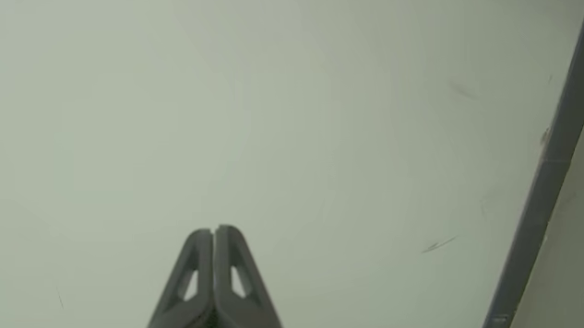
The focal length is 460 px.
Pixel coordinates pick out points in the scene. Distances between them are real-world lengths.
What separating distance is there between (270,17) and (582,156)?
1.642ft

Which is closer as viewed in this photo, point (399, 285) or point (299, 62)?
point (299, 62)

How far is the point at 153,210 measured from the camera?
29.31 inches

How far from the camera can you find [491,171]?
2.712ft

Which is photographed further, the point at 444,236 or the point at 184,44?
the point at 444,236

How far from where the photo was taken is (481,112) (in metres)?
0.795

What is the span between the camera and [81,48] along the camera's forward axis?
0.651 m

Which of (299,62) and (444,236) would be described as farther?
(444,236)

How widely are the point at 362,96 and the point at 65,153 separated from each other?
0.468 metres

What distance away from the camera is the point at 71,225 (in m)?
0.725

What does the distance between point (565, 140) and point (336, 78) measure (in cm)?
36.9

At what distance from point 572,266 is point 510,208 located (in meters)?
0.133

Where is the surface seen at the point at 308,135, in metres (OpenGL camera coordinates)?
(0.023, 0.041, -0.755)

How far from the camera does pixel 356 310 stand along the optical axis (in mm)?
867

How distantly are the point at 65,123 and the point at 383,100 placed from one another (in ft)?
1.591

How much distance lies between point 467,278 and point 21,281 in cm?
82.4

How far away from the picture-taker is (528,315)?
83.2cm

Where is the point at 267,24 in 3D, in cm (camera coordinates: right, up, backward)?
(-3.9, 19.2, -69.8)

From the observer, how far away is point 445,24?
74.7cm

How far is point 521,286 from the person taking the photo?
2.834ft

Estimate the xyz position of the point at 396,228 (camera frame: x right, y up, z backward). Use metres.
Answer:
(0.177, -0.115, -0.828)
